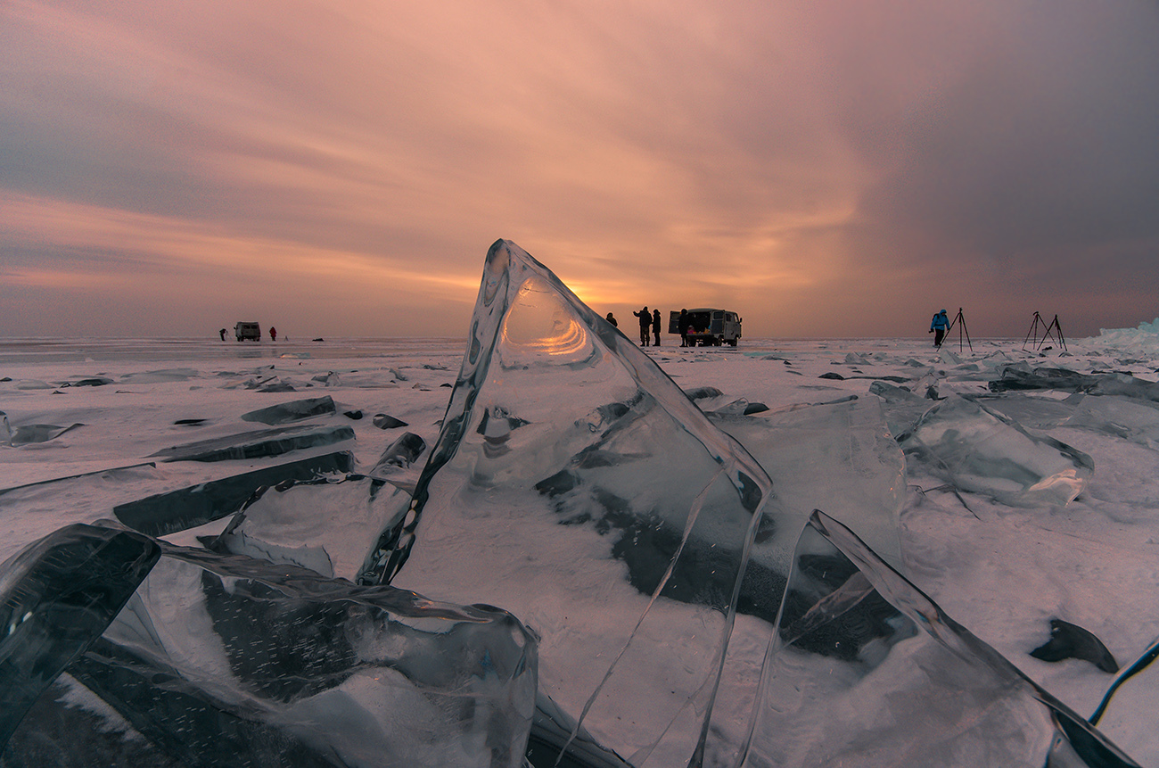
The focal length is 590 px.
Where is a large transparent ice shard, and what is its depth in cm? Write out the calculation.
Location: (221, 496)
Edge pixels: (124, 524), (354, 458)
Apparent size = √((354 − 124)² + (524 − 458)²) = 239 px
True size ≈ 60.0 cm
Depth = focal length × true size ÷ apparent size = 590 × 60.0 ÷ 239 = 148.1 cm
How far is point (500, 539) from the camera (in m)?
1.04
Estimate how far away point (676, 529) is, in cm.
101.1
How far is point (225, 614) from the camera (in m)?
0.81
